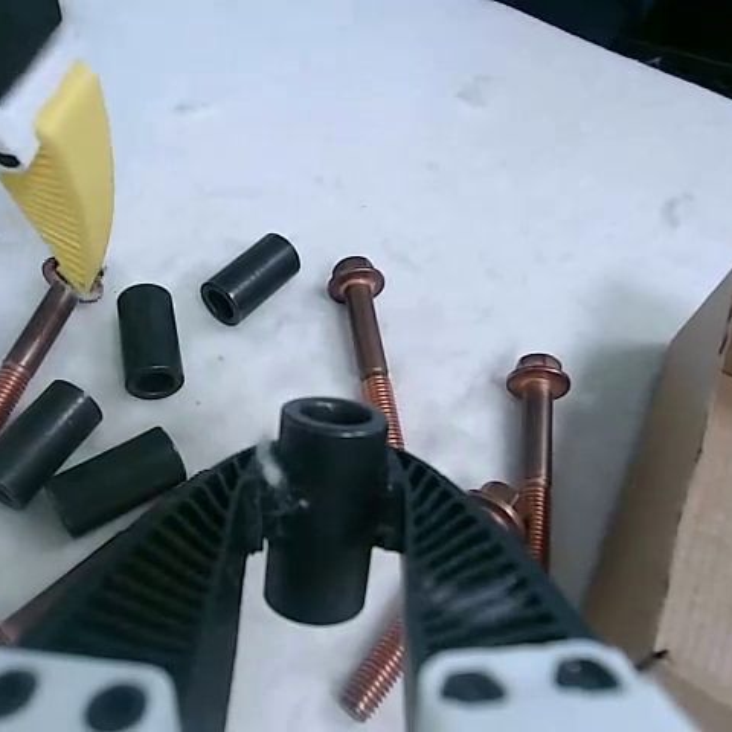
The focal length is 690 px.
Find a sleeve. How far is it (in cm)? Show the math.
Pixel: (327, 540)
Endpoints: (321, 625), (329, 399)
Size in pixels = √((329 − 321)² + (625 − 399)²) = 226 px
Physical size ≈ 4.2 cm
Depth = focal length × physical size / size in pixels = 690 × 4.2 / 226 = 12.8 cm
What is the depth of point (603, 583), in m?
0.193
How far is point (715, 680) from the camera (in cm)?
18.5
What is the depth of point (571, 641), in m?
0.081
